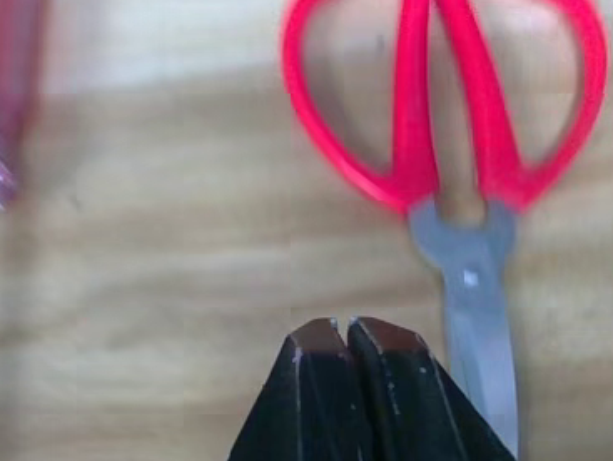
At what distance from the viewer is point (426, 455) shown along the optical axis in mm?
67

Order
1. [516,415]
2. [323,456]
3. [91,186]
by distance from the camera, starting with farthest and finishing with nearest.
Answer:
[91,186] → [516,415] → [323,456]

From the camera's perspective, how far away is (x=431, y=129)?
16.6 cm

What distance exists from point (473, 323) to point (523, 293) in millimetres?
17

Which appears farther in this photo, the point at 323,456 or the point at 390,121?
the point at 390,121

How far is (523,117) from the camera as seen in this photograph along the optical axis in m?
0.168

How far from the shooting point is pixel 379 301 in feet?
0.495

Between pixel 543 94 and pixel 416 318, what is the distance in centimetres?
6.8

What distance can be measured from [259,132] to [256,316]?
48 mm

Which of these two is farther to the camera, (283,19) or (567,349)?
(283,19)

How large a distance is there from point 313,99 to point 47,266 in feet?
0.254

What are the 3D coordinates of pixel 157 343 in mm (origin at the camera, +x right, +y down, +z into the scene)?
(-34, 26, 148)

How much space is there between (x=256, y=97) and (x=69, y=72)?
0.051 metres

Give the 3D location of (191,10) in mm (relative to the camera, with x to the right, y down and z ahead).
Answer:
(-32, -60, 185)

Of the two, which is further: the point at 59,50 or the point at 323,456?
the point at 59,50

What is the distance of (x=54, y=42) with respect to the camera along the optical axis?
0.597 ft

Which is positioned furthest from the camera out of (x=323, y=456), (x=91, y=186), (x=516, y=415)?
(x=91, y=186)

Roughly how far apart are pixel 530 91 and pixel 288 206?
68 mm

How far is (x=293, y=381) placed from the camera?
0.076 m

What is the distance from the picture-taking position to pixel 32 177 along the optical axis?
0.165 meters

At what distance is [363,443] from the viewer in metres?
0.069

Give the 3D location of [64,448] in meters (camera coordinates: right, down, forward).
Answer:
(-0.053, 0.047, 0.138)

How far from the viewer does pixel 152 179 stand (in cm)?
16.5
